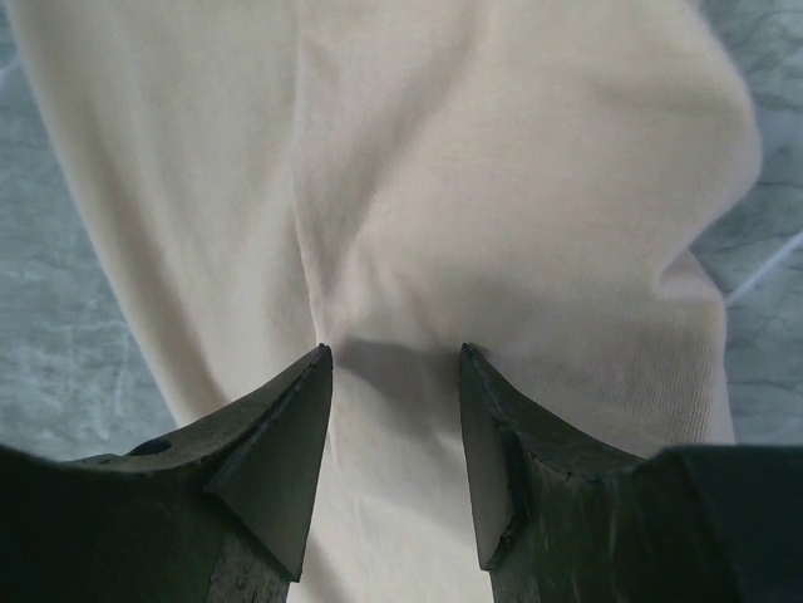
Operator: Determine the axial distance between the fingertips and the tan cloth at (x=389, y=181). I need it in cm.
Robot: 3.6 cm
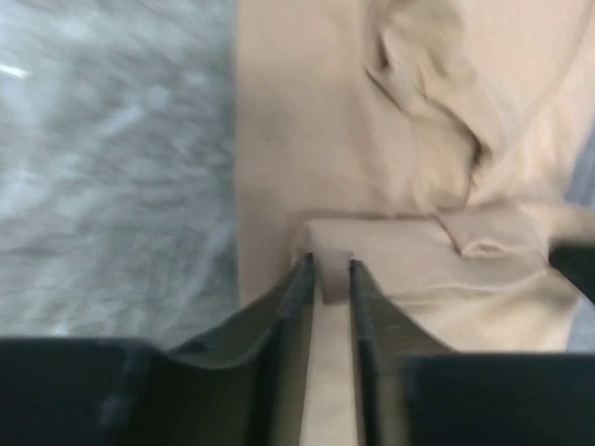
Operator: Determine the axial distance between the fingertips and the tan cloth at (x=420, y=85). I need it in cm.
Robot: 9.2 cm
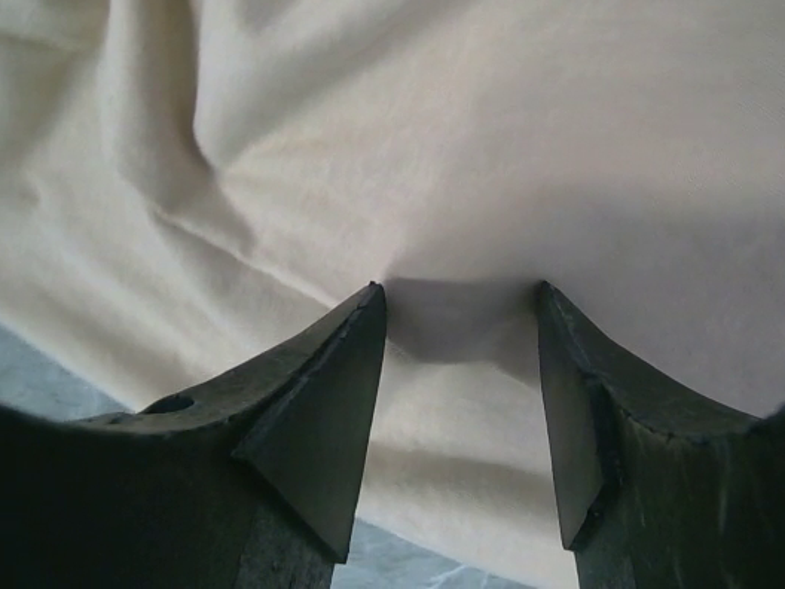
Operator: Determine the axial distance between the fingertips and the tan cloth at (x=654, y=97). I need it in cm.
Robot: 3.0 cm
